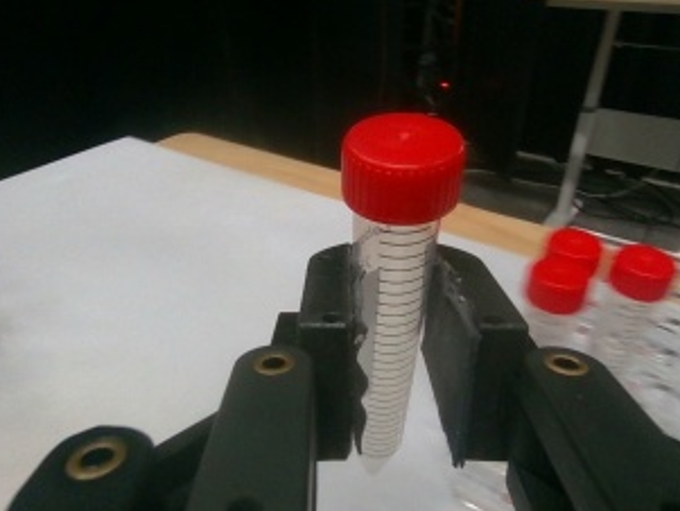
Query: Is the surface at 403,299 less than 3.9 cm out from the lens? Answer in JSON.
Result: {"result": false}
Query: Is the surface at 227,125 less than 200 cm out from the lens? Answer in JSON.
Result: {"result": true}
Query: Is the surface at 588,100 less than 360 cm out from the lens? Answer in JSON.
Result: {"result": true}
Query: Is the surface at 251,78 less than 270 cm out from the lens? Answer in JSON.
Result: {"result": true}
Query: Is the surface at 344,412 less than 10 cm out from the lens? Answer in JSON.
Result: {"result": true}
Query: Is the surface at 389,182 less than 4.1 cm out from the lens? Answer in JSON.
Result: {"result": false}
